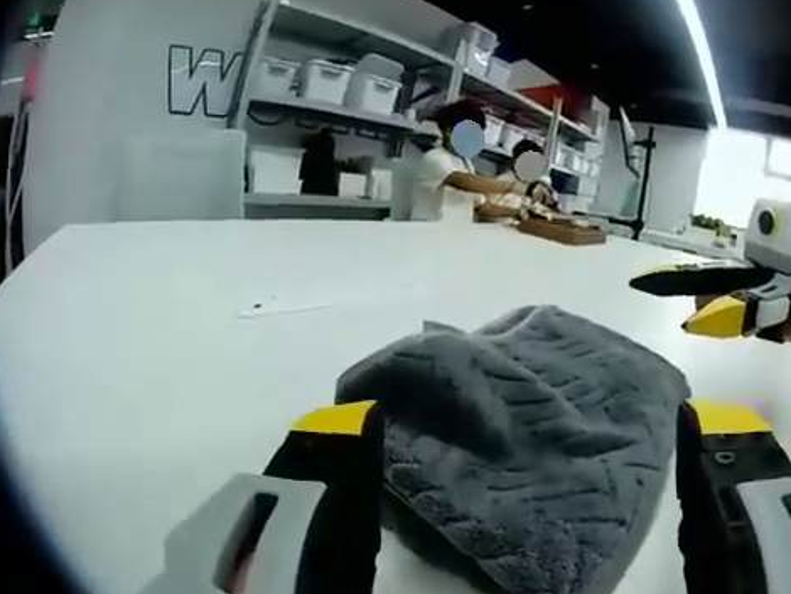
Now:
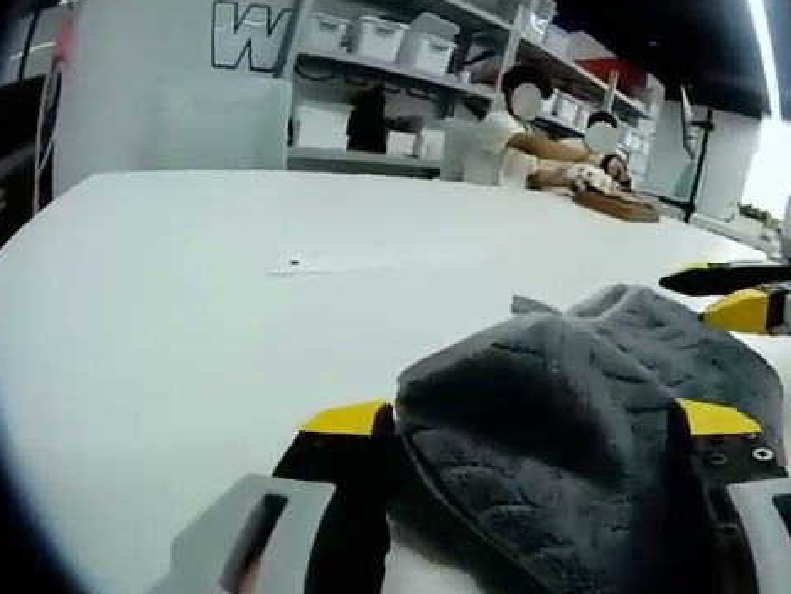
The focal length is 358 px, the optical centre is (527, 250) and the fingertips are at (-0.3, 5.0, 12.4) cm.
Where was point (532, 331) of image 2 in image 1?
[424, 343]
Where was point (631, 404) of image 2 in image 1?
[510, 397]
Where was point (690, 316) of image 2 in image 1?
[592, 327]
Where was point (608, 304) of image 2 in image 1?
[514, 323]
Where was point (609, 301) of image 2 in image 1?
[516, 320]
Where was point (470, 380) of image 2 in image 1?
[379, 382]
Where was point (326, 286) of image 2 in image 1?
[288, 325]
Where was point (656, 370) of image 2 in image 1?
[544, 373]
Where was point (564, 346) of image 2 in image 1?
[448, 353]
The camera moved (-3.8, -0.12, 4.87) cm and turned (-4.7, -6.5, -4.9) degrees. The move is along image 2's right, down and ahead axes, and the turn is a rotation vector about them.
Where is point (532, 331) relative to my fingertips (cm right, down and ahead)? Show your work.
Match in image 1: (424, 343)
Lens distortion: too large to triangulate
Estimated depth ≈ 13.4 cm
Right of the camera = (x - centre x) · depth / focal length = (532 - 527) · 13.4 / 358 = 0.2 cm
Down from the camera = (y - centre y) · depth / focal length = (331 - 250) · 13.4 / 358 = 3.0 cm
From the fingertips = (right, down, depth) - fingertips = (0.2, 3.0, 13.4) - (-0.3, 5.0, 12.4) = (0.5, -2.0, 1.0) cm
Between the fingers? no
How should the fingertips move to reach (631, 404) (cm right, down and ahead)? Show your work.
Match in image 1: (510, 397)
Lens distortion: too large to triangulate
Estimated depth ≈ 14.0 cm
Right of the camera ≈ 4.5 cm
Down from the camera ≈ 6.6 cm
From the fingertips = (right, down, depth) - fingertips = (4.5, 6.6, 14.0) - (-0.3, 5.0, 12.4) = (4.8, 1.6, 1.6) cm
Between the fingers? no
